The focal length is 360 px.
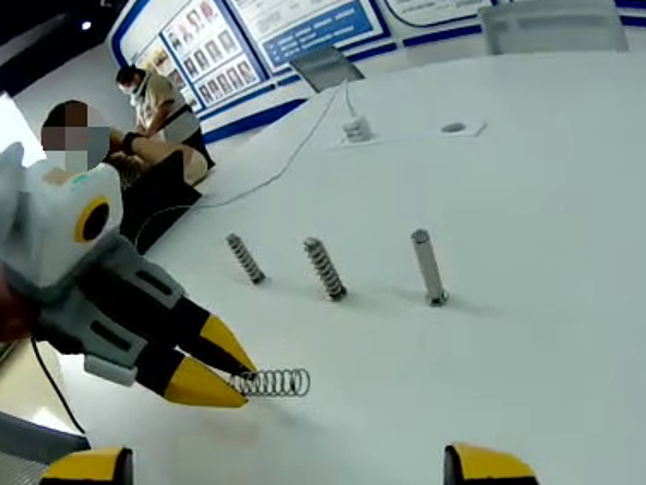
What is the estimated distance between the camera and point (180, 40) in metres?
3.09

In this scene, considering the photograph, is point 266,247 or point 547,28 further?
point 547,28

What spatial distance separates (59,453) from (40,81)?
199.78 inches

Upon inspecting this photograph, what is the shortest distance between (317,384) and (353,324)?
0.06m

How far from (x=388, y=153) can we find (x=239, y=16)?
9.229 ft

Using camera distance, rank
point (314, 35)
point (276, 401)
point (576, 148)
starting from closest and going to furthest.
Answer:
1. point (276, 401)
2. point (576, 148)
3. point (314, 35)

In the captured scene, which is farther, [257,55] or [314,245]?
[257,55]

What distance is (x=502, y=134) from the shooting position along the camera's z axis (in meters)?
0.42

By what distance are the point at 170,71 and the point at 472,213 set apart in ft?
13.67

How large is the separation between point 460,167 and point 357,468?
0.34 meters

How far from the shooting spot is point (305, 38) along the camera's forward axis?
241.2cm

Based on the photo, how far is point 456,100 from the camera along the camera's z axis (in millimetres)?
604

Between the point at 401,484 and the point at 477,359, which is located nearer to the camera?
the point at 401,484

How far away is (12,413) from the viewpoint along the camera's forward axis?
1811 millimetres

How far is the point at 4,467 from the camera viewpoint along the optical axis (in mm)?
171

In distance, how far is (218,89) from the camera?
3.33m

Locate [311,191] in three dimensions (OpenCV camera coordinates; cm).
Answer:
(-1.6, -7.3, 50.8)

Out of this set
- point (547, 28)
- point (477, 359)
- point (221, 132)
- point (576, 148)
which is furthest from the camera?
point (221, 132)

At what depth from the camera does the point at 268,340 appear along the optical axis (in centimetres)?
28.7

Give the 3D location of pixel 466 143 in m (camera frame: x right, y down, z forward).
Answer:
(0.190, -0.134, 0.438)

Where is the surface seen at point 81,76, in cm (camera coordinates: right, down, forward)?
(-311.9, -235.2, 366.1)

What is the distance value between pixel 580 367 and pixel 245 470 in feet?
0.69

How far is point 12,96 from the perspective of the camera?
299.2 centimetres
